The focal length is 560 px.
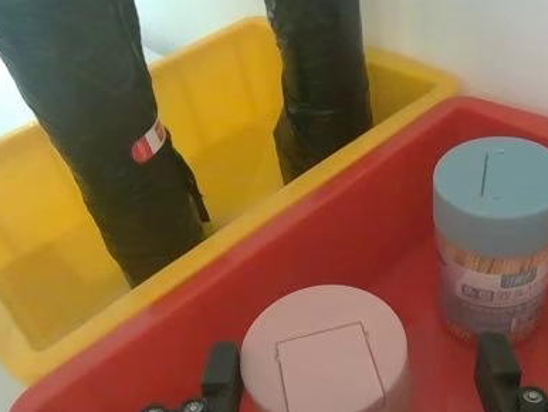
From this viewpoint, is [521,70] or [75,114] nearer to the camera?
[75,114]

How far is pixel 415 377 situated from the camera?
0.234 meters

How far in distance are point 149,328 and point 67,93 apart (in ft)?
0.306

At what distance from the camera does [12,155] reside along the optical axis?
32.5cm

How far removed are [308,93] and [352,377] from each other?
0.171 m

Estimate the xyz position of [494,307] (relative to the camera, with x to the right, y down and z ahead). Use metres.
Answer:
(0.089, 0.041, 0.215)

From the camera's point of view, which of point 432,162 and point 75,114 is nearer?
point 75,114

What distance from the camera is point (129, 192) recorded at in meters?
0.253

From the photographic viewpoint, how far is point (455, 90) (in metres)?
0.282

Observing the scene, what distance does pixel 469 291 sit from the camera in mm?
217

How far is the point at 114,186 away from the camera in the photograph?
249 millimetres

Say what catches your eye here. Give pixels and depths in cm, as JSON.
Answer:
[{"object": "pink-lidded jar", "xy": [322, 370], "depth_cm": 15.5}, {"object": "blue-lidded jar", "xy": [500, 236], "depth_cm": 19.1}]

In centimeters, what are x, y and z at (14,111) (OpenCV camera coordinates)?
(-21.8, -7.9, 50.6)

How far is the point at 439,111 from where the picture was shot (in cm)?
26.8

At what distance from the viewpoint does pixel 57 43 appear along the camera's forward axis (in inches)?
8.17

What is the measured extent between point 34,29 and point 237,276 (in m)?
0.110

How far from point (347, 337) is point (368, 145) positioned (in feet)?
0.390

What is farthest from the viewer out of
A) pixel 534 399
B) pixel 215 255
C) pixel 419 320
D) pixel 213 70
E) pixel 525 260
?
pixel 213 70
